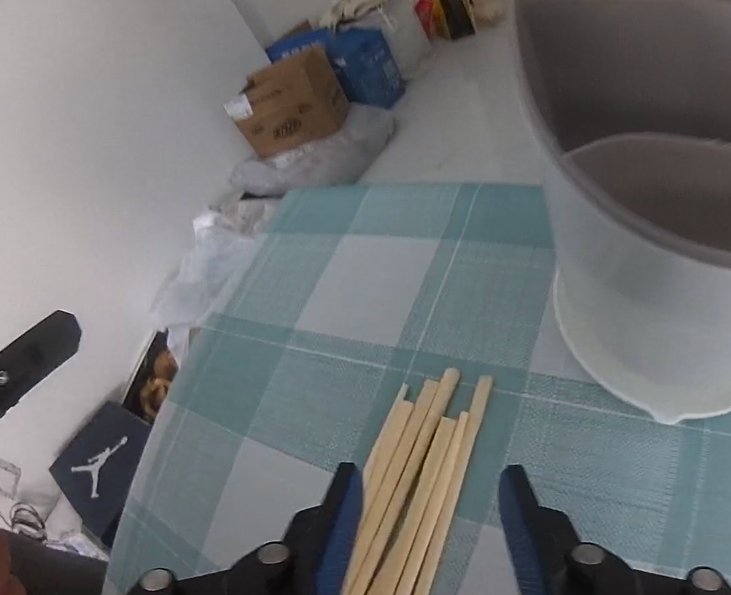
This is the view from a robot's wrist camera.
Query: grey divided utensil holder visible?
Result: yes
Query: I want to know how far the spot at pixel x=587, y=443 is from the camera. Give it in centimetres.
Result: approximately 13.7 cm
Query: Given the spot at pixel x=601, y=408 and the teal checked tablecloth at x=652, y=492, return the one farther from the camera. If something is missing from the image, reply "null".
Result: the spot at pixel x=601, y=408
